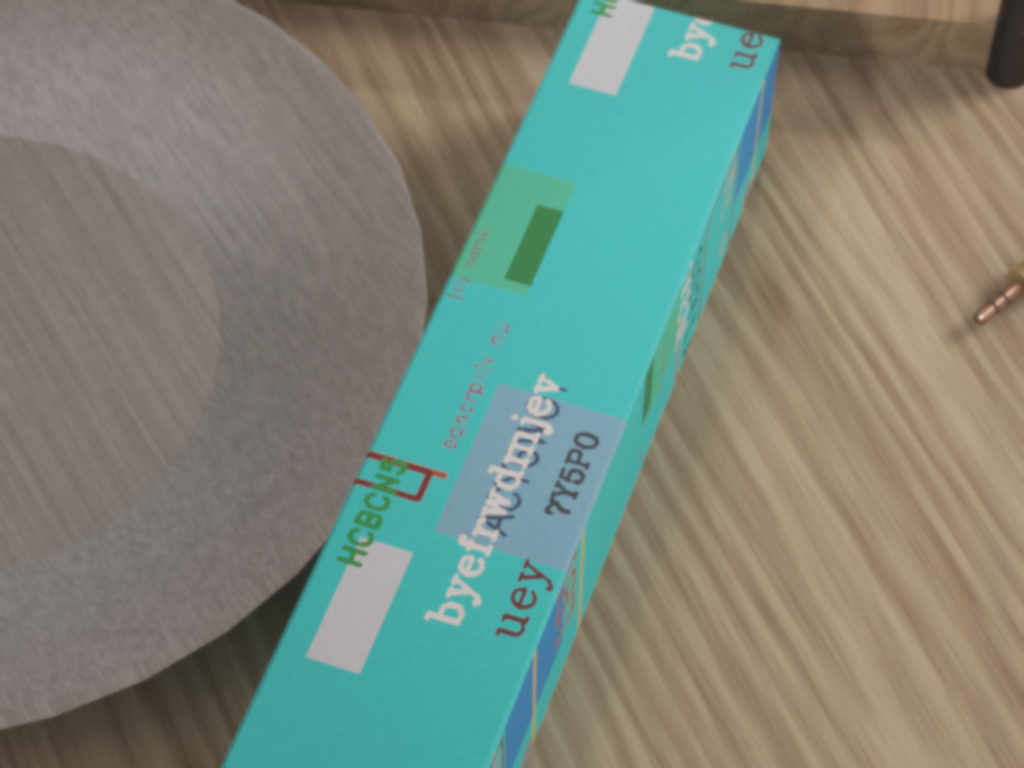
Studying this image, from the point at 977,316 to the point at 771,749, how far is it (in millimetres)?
114

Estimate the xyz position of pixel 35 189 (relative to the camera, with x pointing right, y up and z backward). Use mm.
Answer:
(-107, 44, -579)

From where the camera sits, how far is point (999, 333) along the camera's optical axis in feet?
1.840

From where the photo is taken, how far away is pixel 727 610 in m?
0.520

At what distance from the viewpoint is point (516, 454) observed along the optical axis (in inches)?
19.57

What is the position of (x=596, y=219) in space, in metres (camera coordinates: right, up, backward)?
(0.017, 0.034, -0.531)

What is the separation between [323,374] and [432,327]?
0.112 ft

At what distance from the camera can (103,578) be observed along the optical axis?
513 millimetres

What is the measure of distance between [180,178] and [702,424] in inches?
5.16

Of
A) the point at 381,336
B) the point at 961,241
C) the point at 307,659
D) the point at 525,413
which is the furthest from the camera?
the point at 961,241

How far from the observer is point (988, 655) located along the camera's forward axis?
1.688ft

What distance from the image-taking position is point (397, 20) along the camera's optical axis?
615 millimetres

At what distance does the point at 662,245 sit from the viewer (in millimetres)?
527

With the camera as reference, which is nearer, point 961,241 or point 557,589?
point 557,589

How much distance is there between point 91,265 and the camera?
0.566 m

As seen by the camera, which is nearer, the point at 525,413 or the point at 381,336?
the point at 525,413

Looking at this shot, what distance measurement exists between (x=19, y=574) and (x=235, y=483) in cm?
4.7

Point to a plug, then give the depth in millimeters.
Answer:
[1002,296], 560 millimeters
